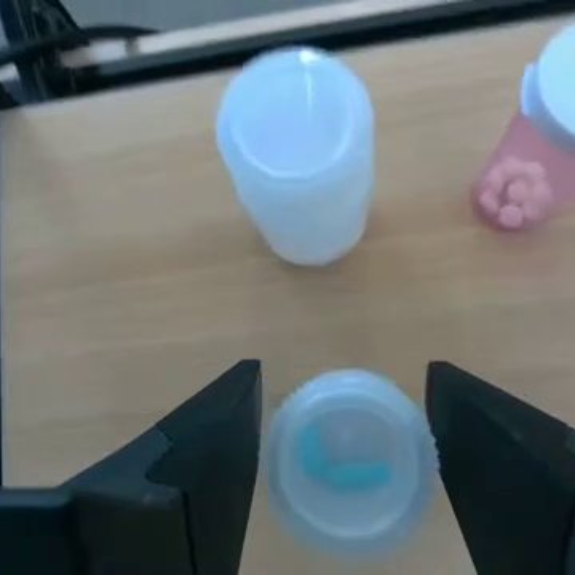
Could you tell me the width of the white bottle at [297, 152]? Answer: 3.2 cm.
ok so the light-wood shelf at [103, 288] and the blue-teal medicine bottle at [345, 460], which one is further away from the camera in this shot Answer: The light-wood shelf.
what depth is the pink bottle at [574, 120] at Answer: 9.5 cm.
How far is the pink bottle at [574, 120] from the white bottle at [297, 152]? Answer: 5.2 cm.
